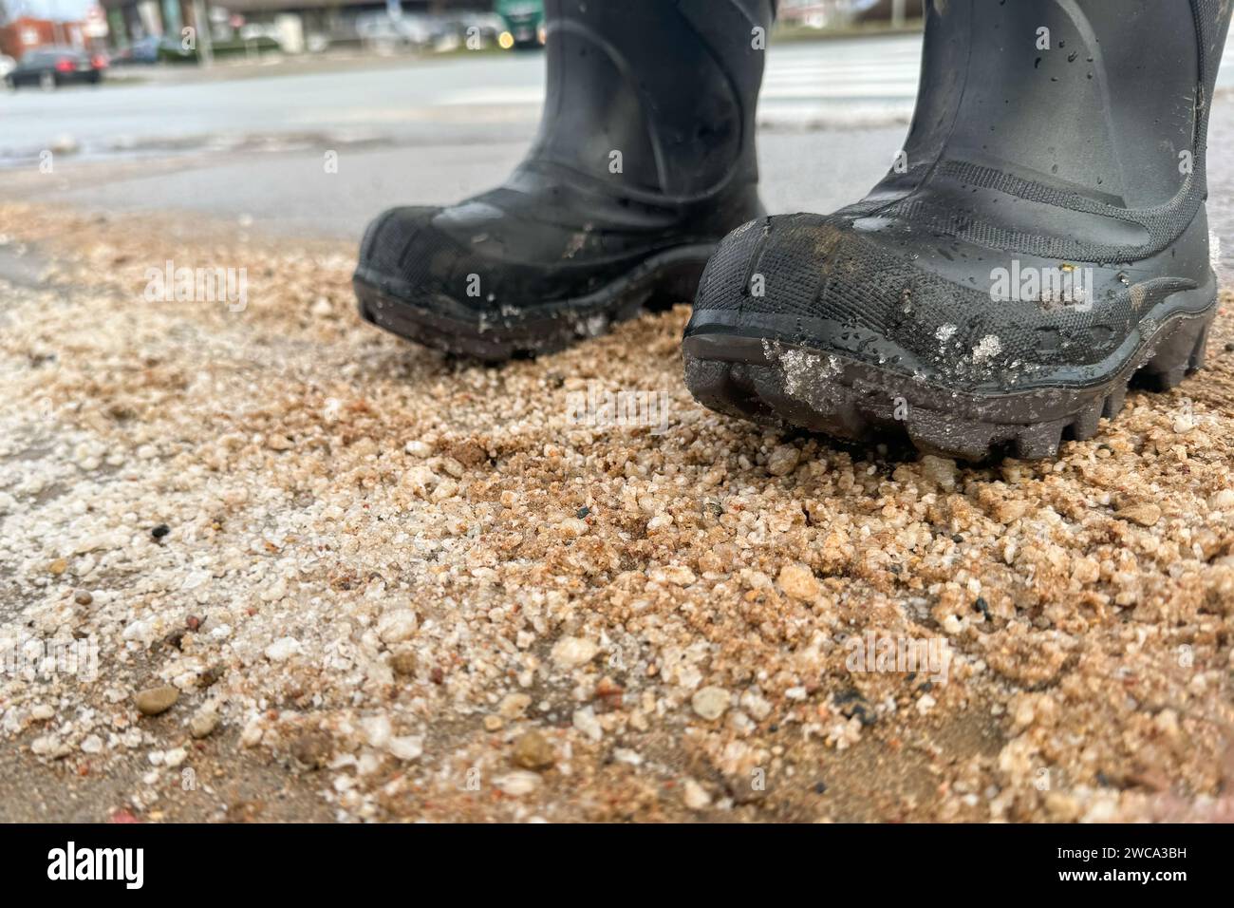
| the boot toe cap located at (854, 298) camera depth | 21.0 inches |
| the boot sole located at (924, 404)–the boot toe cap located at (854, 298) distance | 1.9 inches |
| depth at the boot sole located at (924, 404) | 20.9 inches |
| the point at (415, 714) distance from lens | 18.9 inches |
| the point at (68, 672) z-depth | 20.3 inches |
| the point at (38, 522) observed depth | 24.4 inches |
